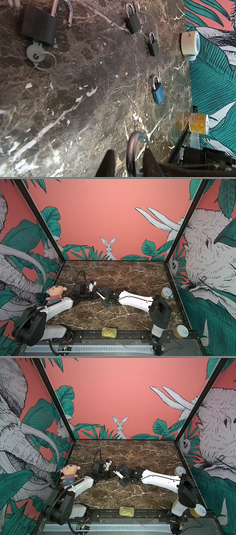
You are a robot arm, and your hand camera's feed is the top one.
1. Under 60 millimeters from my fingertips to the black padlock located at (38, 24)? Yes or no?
no
